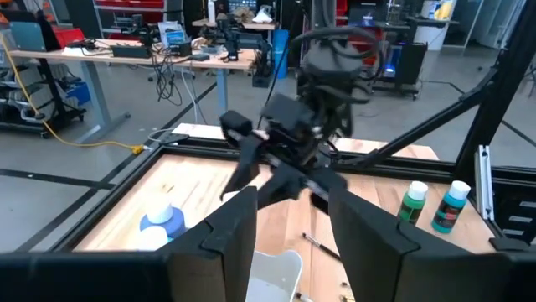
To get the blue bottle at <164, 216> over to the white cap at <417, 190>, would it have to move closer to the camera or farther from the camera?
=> farther
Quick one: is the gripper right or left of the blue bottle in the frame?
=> right
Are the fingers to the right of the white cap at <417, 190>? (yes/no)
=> no
